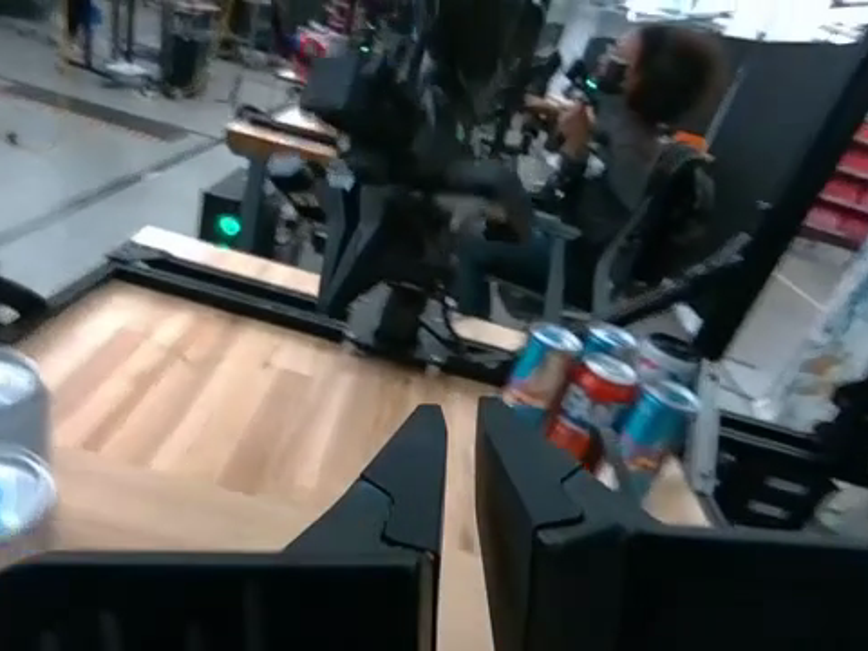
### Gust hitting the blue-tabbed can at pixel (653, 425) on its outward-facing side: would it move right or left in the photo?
Left.

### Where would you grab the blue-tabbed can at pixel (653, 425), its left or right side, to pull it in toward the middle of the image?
Left.

